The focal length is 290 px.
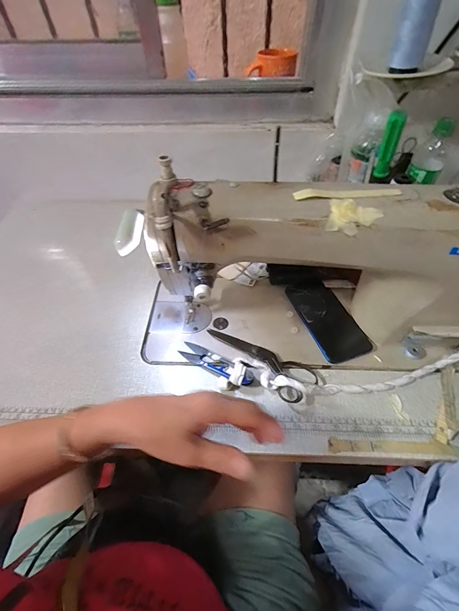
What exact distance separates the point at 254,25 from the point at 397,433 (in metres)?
1.44

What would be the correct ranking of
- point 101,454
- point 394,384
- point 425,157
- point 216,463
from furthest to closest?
point 425,157 → point 394,384 → point 101,454 → point 216,463

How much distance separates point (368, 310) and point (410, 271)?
11.1cm

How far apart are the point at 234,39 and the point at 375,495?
1467 millimetres

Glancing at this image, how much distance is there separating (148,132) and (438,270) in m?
0.59

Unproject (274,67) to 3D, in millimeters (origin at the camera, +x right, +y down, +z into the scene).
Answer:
(96, -506, 624)

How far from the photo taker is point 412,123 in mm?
558

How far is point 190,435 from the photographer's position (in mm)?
242

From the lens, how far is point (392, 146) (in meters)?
0.41

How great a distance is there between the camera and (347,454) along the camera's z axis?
13.68 inches

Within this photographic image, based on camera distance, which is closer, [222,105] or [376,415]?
[376,415]

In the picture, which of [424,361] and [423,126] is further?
[423,126]

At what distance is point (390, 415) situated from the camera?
1.234ft

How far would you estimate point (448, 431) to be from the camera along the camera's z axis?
1.186 feet

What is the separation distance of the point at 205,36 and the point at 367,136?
1049mm

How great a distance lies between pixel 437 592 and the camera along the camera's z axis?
0.29 m

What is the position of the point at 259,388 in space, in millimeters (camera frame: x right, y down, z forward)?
(41, 112, 397)

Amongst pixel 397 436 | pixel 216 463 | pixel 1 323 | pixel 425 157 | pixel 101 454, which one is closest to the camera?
pixel 216 463

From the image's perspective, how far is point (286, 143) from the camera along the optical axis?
56.6 cm

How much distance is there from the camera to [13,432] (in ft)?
0.92

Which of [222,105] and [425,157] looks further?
[222,105]

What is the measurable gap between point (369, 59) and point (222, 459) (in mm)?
633

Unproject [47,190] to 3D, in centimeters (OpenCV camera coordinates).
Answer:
(-46.4, -29.4, 74.7)
